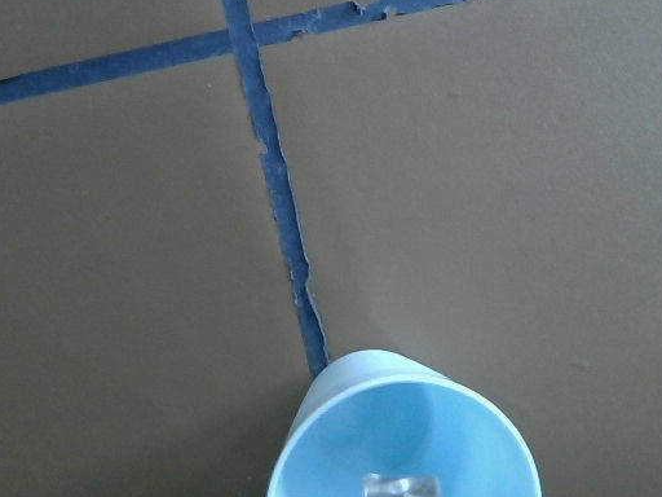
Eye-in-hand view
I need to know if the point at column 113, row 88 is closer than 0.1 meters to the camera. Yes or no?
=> No
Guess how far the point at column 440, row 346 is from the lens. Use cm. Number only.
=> 24.8
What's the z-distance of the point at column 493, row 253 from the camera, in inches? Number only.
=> 9.7
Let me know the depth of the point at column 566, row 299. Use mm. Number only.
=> 249
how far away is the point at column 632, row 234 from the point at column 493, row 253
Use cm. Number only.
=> 6.1
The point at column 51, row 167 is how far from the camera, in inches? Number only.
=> 9.4
